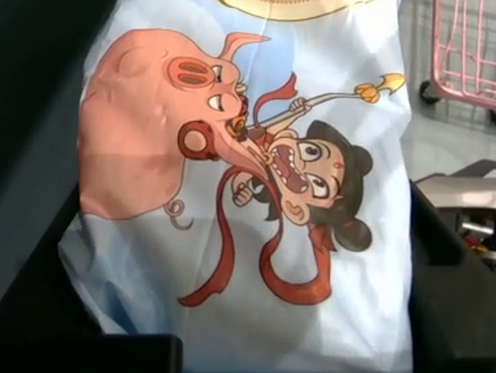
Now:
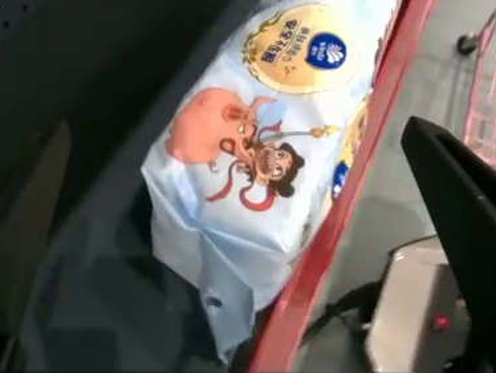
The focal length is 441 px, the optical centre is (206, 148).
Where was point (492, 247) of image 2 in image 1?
on the gripper
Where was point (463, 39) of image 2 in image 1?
out of view
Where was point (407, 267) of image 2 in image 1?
hidden
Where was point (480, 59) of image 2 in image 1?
out of view
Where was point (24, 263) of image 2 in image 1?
on the gripper
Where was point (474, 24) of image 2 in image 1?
out of view
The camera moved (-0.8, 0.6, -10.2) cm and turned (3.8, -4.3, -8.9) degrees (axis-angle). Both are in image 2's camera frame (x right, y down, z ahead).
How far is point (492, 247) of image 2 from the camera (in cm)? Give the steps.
In image 1: it moves with the camera, so can't triangulate
Depth by eye ≈ 8.4 cm
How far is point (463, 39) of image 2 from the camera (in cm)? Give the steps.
In image 1: out of view, so can't triangulate
Depth by eye ≈ 164.3 cm
